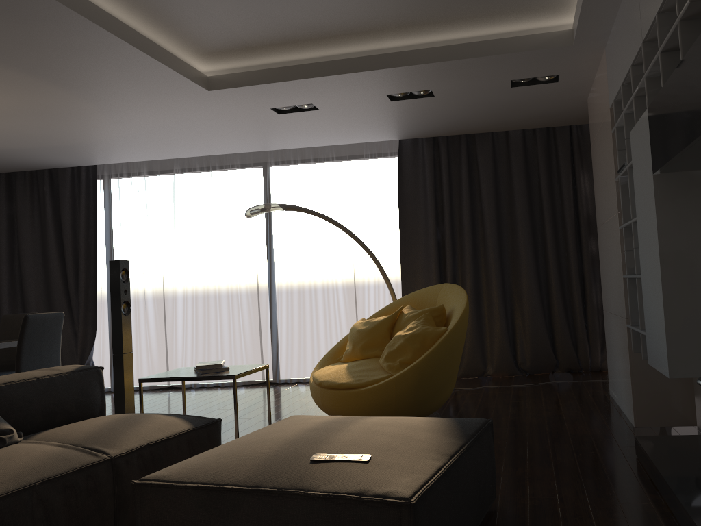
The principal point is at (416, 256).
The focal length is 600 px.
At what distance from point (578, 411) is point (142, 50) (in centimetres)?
379

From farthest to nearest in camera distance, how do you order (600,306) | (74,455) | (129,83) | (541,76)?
(600,306)
(541,76)
(129,83)
(74,455)

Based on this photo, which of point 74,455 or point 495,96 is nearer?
point 74,455

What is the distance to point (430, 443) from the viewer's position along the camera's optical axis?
88.6 inches

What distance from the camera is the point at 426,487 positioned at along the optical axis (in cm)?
186

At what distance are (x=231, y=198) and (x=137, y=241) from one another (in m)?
1.19

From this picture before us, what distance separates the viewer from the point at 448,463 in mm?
2099

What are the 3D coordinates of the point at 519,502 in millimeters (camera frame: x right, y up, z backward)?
(460, -1102, -2707)

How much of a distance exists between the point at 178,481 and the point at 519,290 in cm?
458

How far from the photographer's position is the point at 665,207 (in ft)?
9.32

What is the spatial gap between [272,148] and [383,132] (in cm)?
123

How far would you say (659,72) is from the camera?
2834mm

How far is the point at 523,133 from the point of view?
6.18 metres

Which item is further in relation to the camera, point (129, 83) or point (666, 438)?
point (129, 83)

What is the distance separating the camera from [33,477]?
2158 millimetres

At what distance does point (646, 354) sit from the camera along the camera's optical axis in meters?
3.44

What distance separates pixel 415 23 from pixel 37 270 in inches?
214

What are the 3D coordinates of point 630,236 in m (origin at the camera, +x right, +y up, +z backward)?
(1.34, 0.13, -3.78)

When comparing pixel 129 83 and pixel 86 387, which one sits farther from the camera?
pixel 129 83

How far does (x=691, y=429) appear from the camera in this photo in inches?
148

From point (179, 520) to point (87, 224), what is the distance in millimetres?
5721

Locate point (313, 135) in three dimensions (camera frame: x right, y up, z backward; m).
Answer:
(-1.00, 1.17, -5.81)

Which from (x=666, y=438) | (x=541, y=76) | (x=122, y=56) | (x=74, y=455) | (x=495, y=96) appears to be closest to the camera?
(x=74, y=455)
